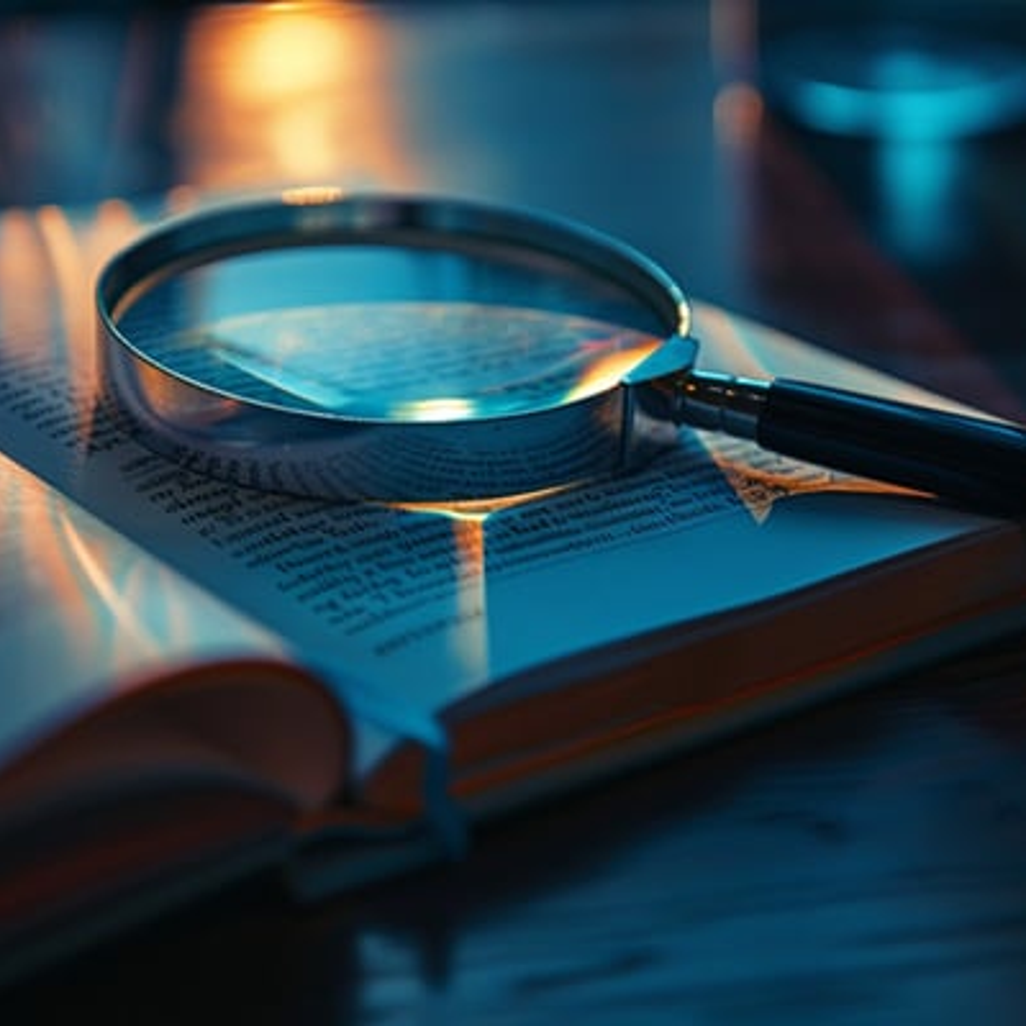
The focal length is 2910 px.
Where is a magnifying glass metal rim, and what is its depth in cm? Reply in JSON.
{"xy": [388, 439], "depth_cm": 41.9}
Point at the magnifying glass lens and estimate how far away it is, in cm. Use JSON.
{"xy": [396, 329], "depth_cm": 47.2}
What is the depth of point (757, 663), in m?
0.404
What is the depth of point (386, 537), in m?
0.417
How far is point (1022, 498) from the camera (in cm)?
41.5
